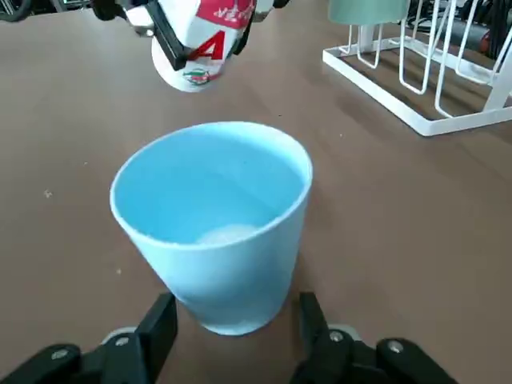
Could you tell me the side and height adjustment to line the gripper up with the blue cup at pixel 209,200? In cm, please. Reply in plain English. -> It needs 1.6cm to the left and 5.0cm up.
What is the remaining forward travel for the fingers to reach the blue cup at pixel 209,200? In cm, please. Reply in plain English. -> Close to 1.1cm.
